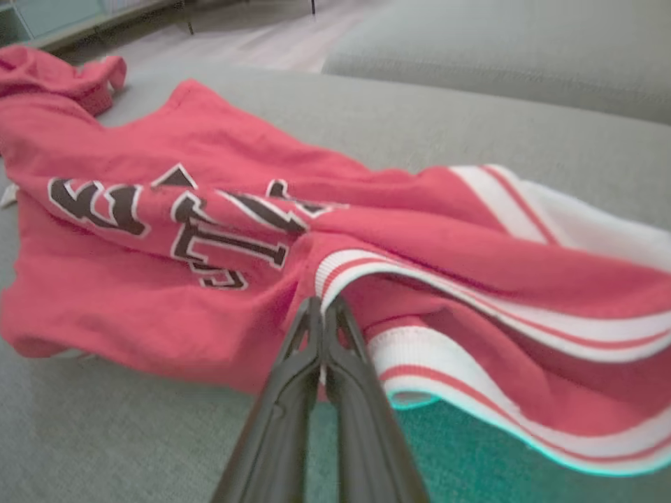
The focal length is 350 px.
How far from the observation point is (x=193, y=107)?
0.31 m

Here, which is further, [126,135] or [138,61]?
[138,61]

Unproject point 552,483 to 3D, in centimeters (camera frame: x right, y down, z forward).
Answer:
(7.4, 7.9, 11.1)

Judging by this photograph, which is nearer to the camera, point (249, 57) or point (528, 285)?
point (528, 285)

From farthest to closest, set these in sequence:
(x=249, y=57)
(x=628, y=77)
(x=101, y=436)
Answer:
1. (x=249, y=57)
2. (x=628, y=77)
3. (x=101, y=436)

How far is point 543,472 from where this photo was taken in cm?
11.4

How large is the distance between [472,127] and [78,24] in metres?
2.33

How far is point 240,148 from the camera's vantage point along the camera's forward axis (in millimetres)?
239

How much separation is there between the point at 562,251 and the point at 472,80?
0.45 meters

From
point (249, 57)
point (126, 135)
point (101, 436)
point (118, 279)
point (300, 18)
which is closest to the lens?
point (101, 436)

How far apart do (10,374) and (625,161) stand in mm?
386

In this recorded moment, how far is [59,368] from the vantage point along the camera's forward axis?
0.527 ft

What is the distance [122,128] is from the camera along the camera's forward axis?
0.28m

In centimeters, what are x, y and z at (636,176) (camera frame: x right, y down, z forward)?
(18.6, -4.6, 21.9)

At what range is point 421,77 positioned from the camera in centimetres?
52.2

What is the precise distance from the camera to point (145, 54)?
182.8cm

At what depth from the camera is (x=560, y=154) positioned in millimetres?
241

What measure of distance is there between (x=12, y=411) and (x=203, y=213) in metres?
0.14

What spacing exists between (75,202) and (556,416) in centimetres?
22.9

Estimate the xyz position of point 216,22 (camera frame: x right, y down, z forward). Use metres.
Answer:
(-0.733, -1.407, 2.160)

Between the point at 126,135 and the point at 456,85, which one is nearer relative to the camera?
the point at 126,135

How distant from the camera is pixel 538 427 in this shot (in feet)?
0.34

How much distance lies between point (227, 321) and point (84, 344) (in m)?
0.06
